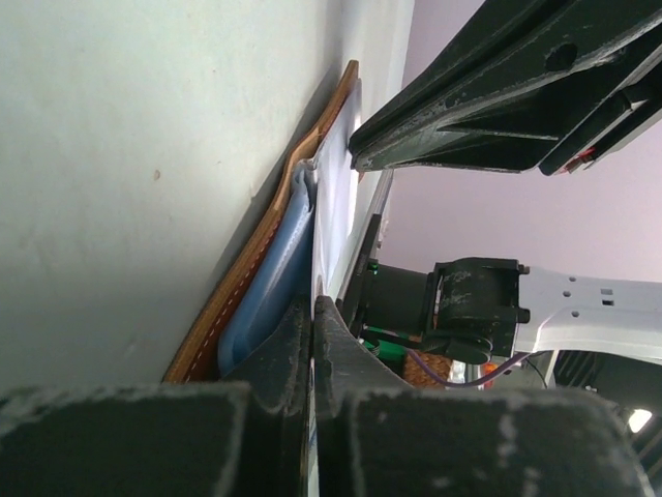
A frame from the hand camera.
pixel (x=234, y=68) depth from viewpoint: 9 cm
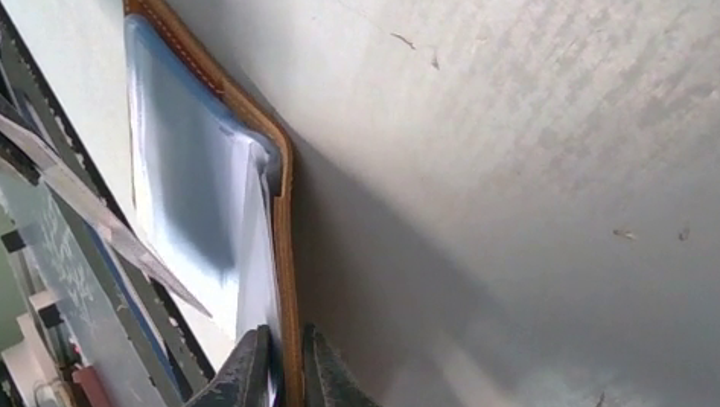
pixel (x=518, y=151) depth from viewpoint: 11 cm
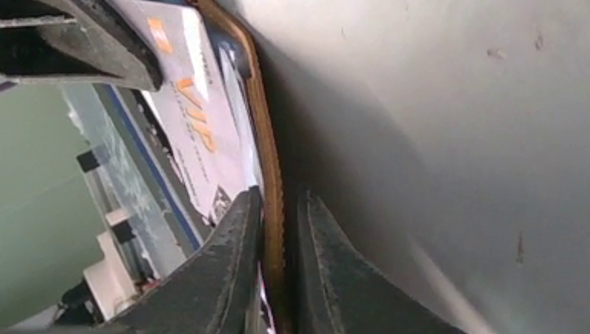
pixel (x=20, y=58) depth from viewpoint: 24 cm
